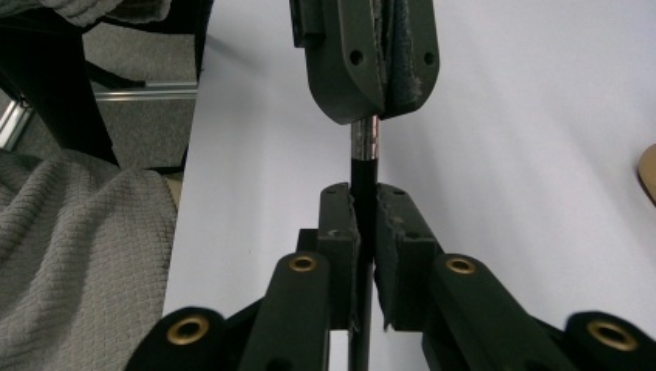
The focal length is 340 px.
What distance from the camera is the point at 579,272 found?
0.635 ft

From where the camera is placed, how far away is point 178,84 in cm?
110.5

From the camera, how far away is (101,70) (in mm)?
1016

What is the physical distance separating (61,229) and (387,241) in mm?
271

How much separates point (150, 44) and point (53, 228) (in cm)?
119.1

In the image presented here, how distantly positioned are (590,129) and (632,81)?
0.081 metres

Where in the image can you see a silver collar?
(364, 141)

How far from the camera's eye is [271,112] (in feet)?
0.842

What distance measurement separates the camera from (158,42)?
1223 mm

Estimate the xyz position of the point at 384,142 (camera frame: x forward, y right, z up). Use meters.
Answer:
(0.244, 0.041, 0.031)

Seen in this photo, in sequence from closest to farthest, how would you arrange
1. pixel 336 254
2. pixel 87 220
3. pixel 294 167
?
pixel 336 254 → pixel 294 167 → pixel 87 220

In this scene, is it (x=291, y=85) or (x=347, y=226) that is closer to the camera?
(x=347, y=226)

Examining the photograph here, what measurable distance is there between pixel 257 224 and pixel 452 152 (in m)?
0.145

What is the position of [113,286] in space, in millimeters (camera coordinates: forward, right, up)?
(246, -157, -75)

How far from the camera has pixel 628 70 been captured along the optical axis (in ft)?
0.959

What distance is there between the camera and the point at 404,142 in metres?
0.244

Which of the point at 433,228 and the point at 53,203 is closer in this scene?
the point at 433,228

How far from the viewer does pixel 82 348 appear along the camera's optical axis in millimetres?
223
